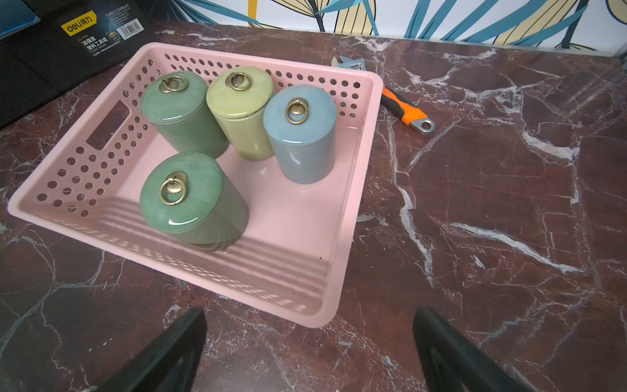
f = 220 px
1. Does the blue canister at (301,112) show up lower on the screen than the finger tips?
No.
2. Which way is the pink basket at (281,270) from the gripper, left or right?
Looks like left.
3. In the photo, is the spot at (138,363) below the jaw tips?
Yes.
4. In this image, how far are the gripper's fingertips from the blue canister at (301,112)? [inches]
Roughly 7.1 in.
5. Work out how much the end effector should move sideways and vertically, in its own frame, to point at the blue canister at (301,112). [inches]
It's 0.3 in left and 2.2 in up in the gripper's frame.
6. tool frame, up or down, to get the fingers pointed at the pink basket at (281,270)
In the end effector's frame, the vertical direction toward the pink basket at (281,270) is down.
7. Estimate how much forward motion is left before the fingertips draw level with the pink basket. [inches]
5.1 in.
